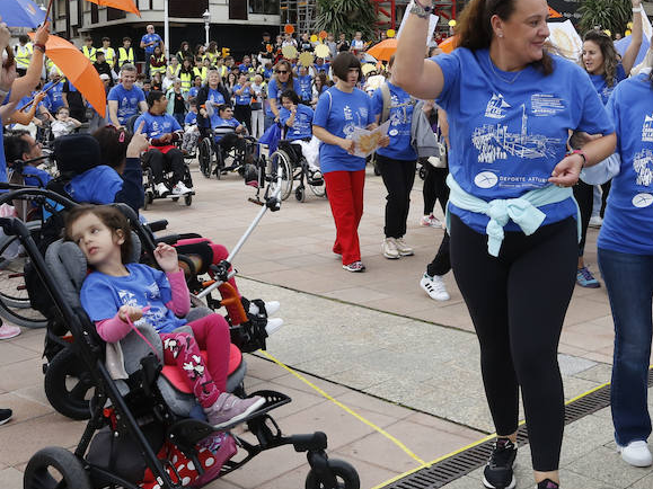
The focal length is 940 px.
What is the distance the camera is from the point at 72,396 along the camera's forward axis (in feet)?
15.7

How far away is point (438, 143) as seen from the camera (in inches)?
332

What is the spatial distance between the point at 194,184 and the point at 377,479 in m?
12.1

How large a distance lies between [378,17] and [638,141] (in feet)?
132

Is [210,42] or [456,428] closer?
[456,428]

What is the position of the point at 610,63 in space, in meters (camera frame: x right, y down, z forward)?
(2.31, -1.47, 7.48)

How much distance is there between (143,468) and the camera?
3.50m

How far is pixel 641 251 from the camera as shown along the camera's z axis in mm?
3716

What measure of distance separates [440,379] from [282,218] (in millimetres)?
6608

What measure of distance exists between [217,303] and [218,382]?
1184 mm

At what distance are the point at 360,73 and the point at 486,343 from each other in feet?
17.1

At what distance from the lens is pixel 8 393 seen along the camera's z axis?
528cm

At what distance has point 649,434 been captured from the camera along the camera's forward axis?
162 inches

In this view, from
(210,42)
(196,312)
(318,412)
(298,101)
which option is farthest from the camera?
(210,42)

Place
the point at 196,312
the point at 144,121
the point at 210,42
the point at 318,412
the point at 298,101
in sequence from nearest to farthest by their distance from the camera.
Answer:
the point at 196,312 < the point at 318,412 < the point at 144,121 < the point at 298,101 < the point at 210,42

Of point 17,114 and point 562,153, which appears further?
point 17,114

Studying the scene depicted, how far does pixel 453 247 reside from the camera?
11.5 ft

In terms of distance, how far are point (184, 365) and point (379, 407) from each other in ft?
5.11

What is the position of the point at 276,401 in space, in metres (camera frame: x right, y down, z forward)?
(-0.19, 0.60, 3.76)

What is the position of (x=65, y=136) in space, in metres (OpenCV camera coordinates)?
(-1.56, -0.66, 5.72)

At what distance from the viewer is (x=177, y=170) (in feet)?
42.3

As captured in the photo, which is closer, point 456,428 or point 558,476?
point 558,476

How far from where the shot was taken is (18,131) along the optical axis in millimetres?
9725
